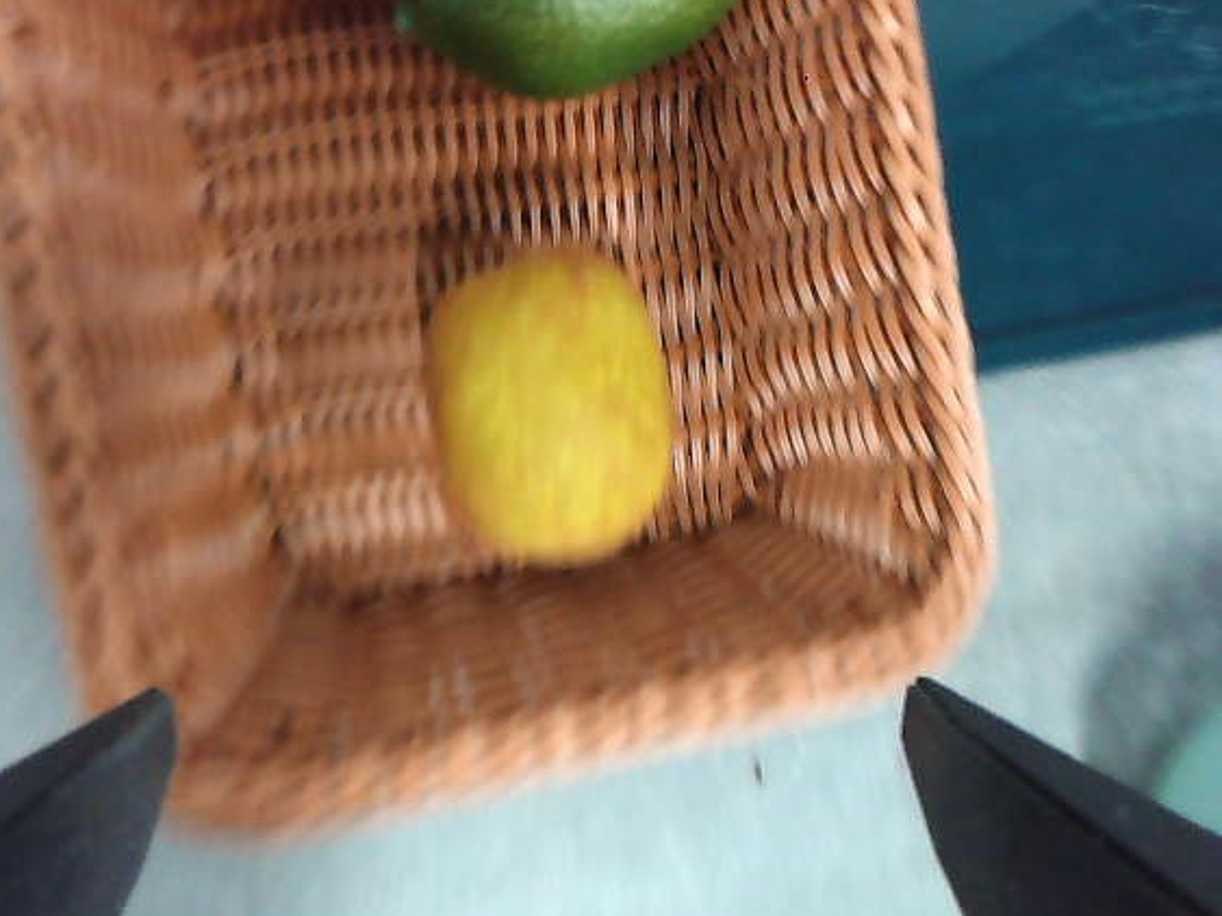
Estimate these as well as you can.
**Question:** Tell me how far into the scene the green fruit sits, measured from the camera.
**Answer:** 215 mm

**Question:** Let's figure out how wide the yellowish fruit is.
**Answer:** 53 mm

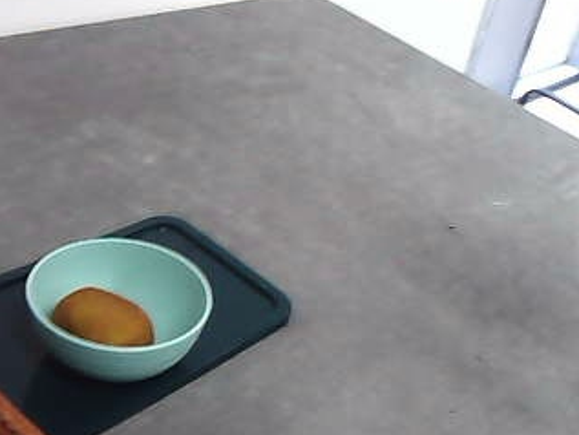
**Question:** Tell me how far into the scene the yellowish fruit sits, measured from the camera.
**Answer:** 549 mm

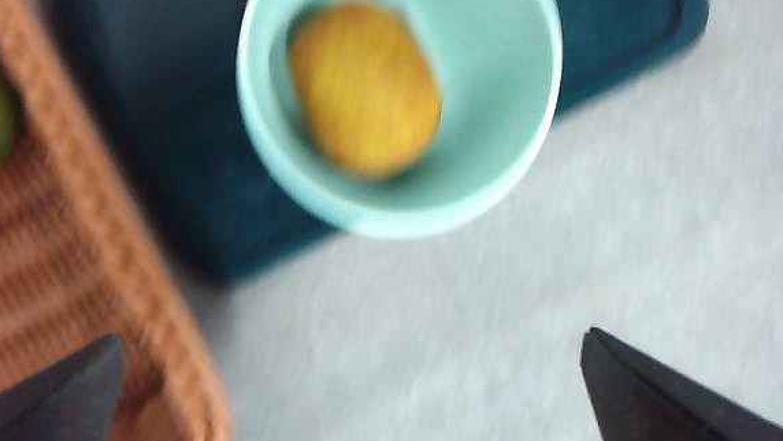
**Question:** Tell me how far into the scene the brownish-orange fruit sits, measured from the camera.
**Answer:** 242 mm

